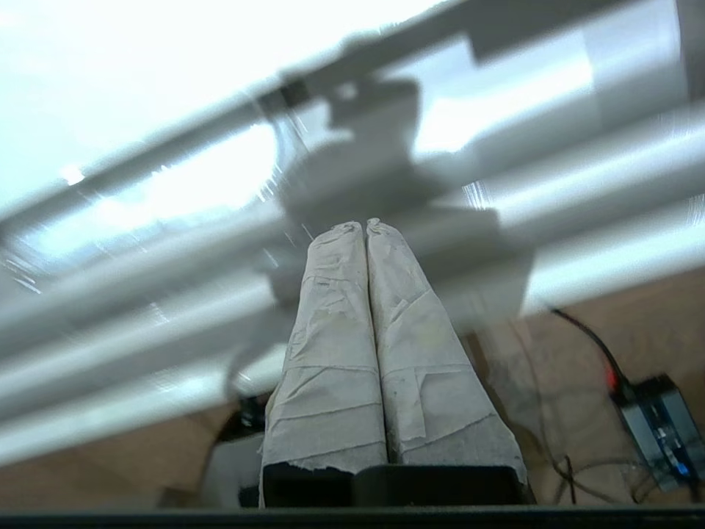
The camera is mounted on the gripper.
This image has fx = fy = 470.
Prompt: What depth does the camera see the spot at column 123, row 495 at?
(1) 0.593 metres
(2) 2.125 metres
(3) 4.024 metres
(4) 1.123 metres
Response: 4

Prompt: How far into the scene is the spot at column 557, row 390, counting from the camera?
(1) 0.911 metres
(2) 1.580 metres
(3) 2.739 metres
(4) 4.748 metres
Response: 1

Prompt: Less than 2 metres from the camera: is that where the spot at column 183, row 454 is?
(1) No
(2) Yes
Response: 2

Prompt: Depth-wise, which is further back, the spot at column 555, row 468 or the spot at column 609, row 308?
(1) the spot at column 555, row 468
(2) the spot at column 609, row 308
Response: 1

